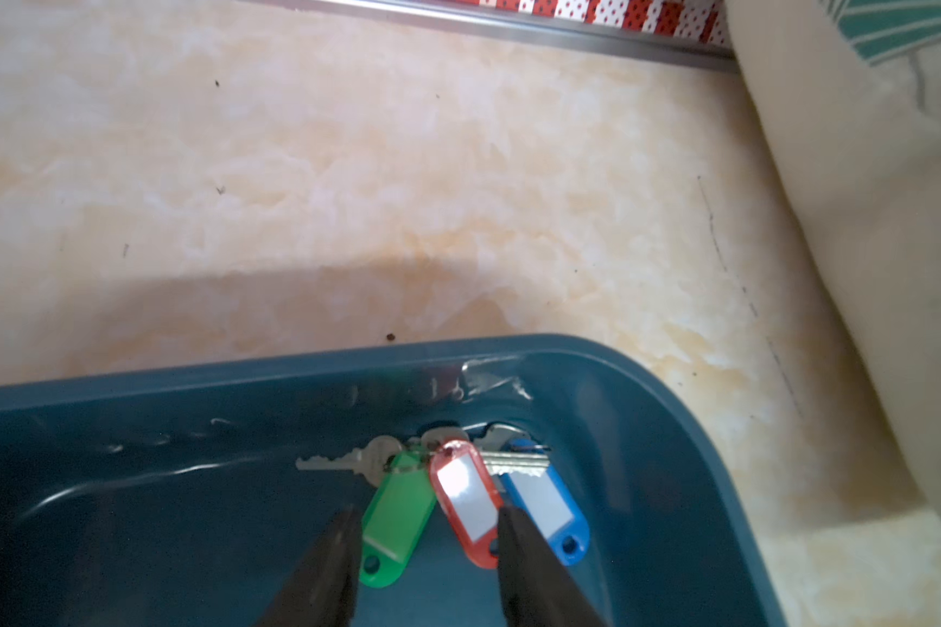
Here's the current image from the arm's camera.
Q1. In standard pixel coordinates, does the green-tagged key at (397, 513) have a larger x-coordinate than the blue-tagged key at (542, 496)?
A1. no

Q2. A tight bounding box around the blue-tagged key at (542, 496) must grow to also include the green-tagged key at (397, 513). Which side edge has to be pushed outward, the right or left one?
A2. left

